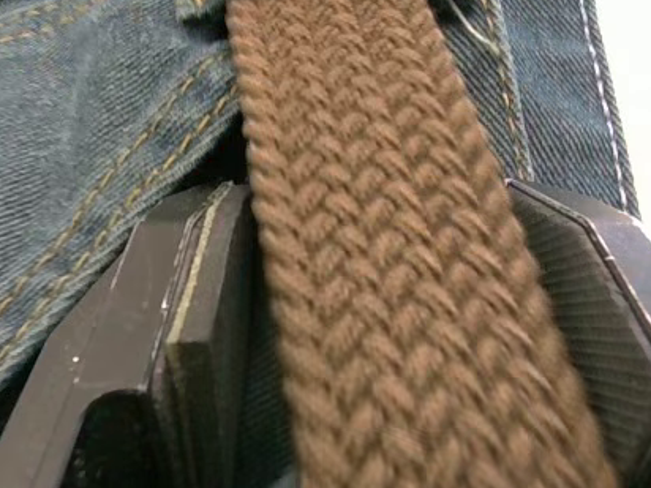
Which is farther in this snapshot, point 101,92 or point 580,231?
point 101,92

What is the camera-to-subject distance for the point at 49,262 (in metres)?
0.082

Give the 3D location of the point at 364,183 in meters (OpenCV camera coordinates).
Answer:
(0.004, -0.007, 0.071)

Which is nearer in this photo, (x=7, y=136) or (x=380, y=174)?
(x=380, y=174)

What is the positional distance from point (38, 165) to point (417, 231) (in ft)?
0.196

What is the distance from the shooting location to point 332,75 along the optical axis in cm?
7.9

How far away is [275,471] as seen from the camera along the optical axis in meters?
0.076

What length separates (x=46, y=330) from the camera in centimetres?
7.7

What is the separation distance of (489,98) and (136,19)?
0.195 feet

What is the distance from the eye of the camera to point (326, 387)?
0.062 meters

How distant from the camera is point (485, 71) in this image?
0.335 feet

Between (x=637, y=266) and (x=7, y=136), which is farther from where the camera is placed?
(x=7, y=136)

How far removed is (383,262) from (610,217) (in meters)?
0.027

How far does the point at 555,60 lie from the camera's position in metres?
0.109

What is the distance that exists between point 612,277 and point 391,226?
0.077 feet

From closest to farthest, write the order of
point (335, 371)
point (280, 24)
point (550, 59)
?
point (335, 371) < point (280, 24) < point (550, 59)

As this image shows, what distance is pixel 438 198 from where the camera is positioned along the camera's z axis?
70mm

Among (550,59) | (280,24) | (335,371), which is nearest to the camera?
(335,371)

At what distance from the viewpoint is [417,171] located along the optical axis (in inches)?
2.81

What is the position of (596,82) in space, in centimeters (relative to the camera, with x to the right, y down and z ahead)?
(4.9, -2.9, 10.8)

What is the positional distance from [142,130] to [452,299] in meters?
0.051

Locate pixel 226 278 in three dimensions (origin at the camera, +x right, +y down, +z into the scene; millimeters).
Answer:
(-10, 3, 65)
